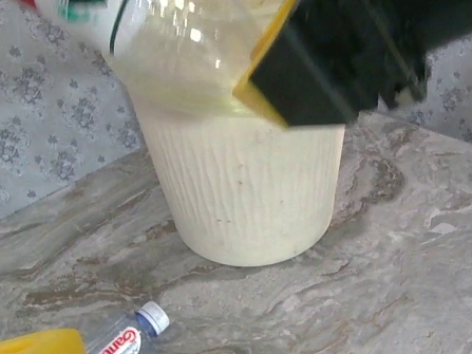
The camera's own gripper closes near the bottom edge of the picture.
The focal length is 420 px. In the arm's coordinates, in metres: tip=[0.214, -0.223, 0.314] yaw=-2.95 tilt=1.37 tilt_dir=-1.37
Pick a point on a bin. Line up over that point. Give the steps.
Bin: at (248, 186)
Going straight down, the gripper lands: below the picture
Error right in the picture ≈ -0.047 m
Error up in the picture ≈ 0.280 m
Picture right, in the arm's axes = (cos(yaw), sin(yaw)) = (cos(-2.95), sin(-2.95)) = (-0.982, -0.190)
Picture up, in the arm's axes = (-sin(yaw), cos(yaw)) = (0.190, -0.982)
Move = error right * picture right + error up * picture up = -0.047 * (-0.982, -0.190) + 0.280 * (0.190, -0.982) = (0.099, -0.266) m
Goal = tip + move = (0.214, -0.223) + (0.099, -0.266) = (0.313, -0.489) m
Length of the move = sqrt(0.099^2 + (-0.266)^2) = 0.284 m
Already lined up (within 0.02 m)? 0.284 >= 0.02, so no
